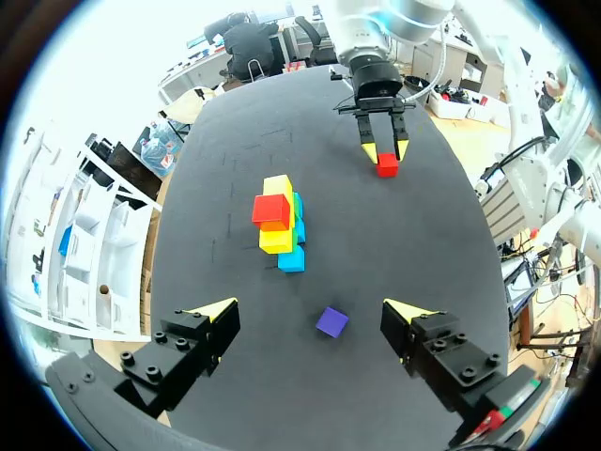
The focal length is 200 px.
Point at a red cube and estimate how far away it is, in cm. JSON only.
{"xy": [272, 209], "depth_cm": 18.9}
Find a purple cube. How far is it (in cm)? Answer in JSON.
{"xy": [332, 321], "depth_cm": 22.0}
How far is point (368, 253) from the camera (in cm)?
27.4
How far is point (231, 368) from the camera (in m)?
0.236
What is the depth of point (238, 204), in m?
0.347
